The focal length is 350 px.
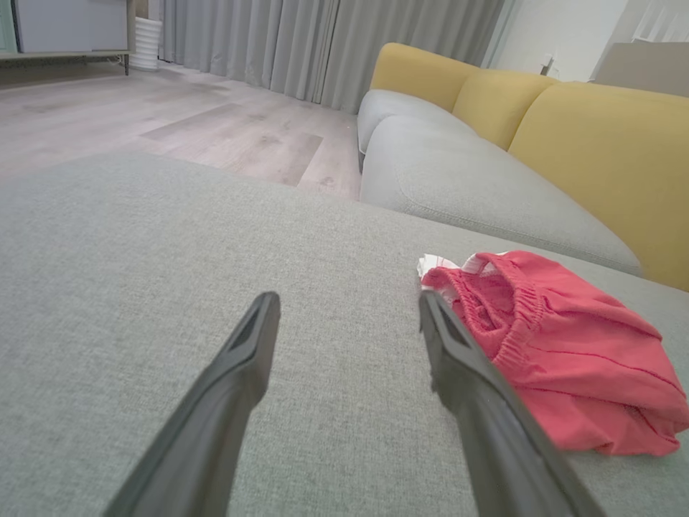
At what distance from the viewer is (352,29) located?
3.213 metres

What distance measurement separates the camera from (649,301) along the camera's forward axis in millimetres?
398

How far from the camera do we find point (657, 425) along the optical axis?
0.197m

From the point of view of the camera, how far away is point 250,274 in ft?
0.850

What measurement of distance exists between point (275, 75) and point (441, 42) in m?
1.569

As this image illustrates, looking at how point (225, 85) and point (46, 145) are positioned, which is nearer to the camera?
point (46, 145)

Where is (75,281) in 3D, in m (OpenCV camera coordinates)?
(-0.169, 0.015, 0.218)

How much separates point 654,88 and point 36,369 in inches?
70.85

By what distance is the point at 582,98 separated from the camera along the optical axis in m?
1.185

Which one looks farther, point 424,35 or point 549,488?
point 424,35

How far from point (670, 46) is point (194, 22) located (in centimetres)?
357.4

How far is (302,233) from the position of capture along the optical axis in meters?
0.330

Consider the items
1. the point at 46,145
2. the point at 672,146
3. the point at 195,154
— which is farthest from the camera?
the point at 195,154

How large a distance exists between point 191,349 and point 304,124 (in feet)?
8.330

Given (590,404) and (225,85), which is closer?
(590,404)

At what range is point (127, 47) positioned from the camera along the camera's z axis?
2.399 m

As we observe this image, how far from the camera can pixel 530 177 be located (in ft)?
3.150

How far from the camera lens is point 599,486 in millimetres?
180

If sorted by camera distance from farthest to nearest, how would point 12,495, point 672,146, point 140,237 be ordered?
point 672,146
point 140,237
point 12,495

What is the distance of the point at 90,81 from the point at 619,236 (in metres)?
2.748

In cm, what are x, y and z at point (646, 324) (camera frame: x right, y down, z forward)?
(20.6, 4.5, 23.0)

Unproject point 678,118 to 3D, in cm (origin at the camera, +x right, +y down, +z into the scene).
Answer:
(77.9, -32.9, 78.9)

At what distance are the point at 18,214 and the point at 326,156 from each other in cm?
179.9
